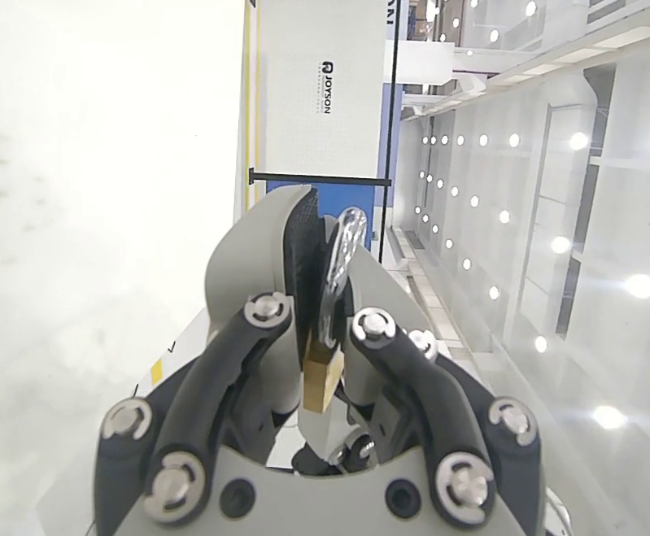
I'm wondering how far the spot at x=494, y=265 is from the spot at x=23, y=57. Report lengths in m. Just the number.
12.01

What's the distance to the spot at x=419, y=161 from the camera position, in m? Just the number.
12.67

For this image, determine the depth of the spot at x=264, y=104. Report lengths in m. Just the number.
2.99

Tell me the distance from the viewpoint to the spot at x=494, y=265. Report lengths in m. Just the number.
11.11

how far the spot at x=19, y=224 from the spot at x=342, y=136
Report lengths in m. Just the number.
2.97

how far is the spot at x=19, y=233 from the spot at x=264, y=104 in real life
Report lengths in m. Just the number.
3.06

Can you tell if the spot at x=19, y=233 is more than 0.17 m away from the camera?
Yes.

